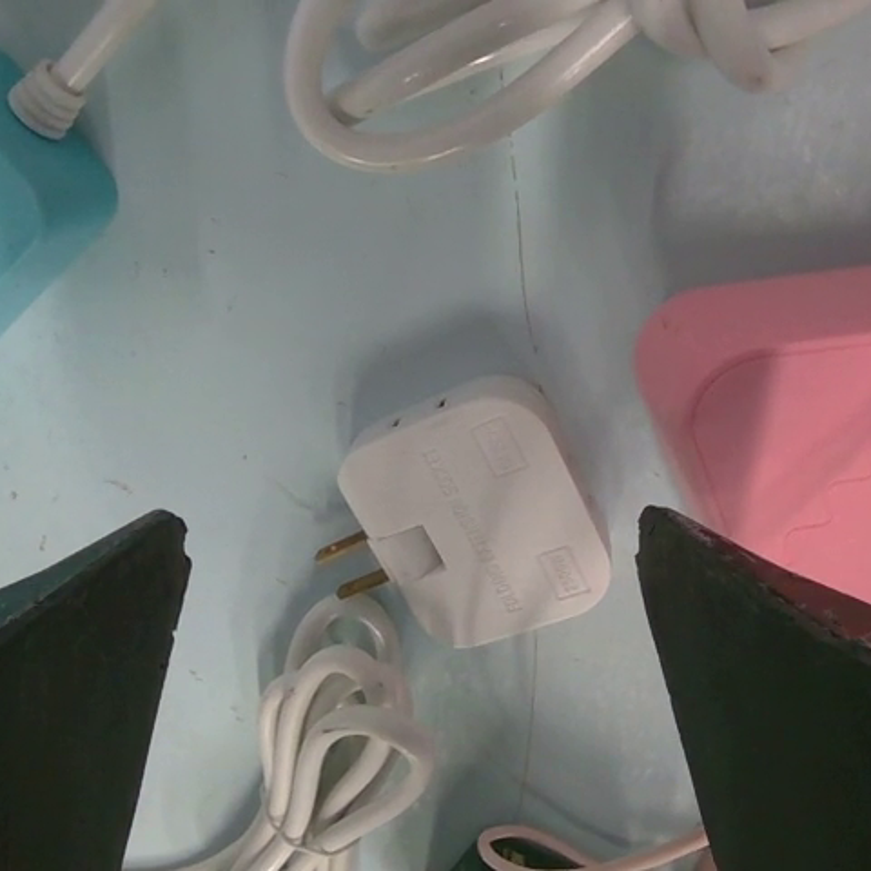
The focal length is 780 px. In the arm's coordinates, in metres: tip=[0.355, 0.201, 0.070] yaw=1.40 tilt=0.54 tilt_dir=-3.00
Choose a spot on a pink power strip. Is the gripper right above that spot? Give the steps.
Pink power strip: at (837, 381)
Where the gripper would land: (441, 447)
Offset right in the image ≈ 0.074 m
Offset up in the image ≈ 0.029 m
Image right, in the arm's axes = (cos(yaw), sin(yaw)) = (cos(1.40), sin(1.40)) = (0.170, 0.985)
Image up, in the arm's axes = (-sin(yaw), cos(yaw)) = (-0.985, 0.170)
Move = offset right · image right + offset up · image up = 0.074 · (0.170, 0.985) + 0.029 · (-0.985, 0.170) = (-0.016, 0.078) m
New position = tip + move = (0.355, 0.201) + (-0.016, 0.078) = (0.339, 0.279) m
Distance to move = √((-0.016)² + 0.078²) = 0.080 m
Lined up (within 0.02 m)? 0.080 ≥ 0.02, so no
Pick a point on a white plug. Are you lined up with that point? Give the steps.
White plug: at (456, 479)
Where the gripper would land: (441, 447)
Offset right in the image ≈ 0.004 m
Offset up in the image ≈ -0.009 m
Image right, in the arm's axes = (cos(yaw), sin(yaw)) = (cos(1.40), sin(1.40)) = (0.170, 0.985)
Image up, in the arm's axes = (-sin(yaw), cos(yaw)) = (-0.985, 0.170)
Move = offset right · image right + offset up · image up = 0.004 · (0.170, 0.985) + (-0.009) · (-0.985, 0.170) = (0.010, 0.002) m
New position = tip + move = (0.355, 0.201) + (0.010, 0.002) = (0.365, 0.203) m
Distance to move = √(0.010² + 0.002²) = 0.010 m
Lined up (within 0.02 m)? 0.010 < 0.02, so yes
